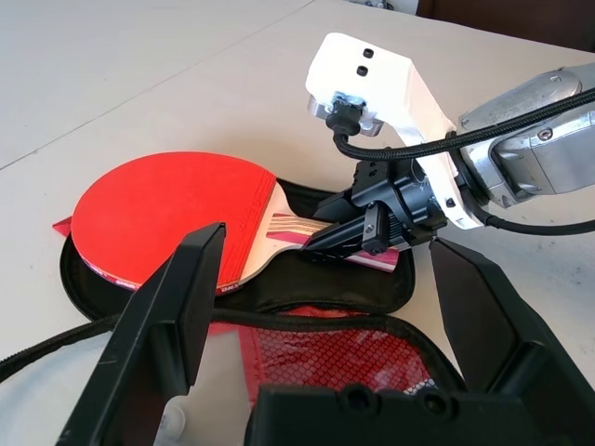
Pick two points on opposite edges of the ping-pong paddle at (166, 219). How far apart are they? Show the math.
Actual size ≈ 18.7 cm
Edge pixels: (73, 215), (320, 228)
Size in the image = √((320 − 73)² + (228 − 215)²) = 247 px
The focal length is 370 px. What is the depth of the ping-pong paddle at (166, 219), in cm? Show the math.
Distance = focal length × actual size / size in the image = 370 × 18.7 / 247 = 28.0 cm
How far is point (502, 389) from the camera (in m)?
0.08
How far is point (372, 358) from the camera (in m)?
0.24
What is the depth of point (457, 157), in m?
0.21
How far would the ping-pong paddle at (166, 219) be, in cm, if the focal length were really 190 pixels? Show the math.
Distance = focal length × actual size / size in the image = 190 × 18.7 / 247 = 14.4 cm
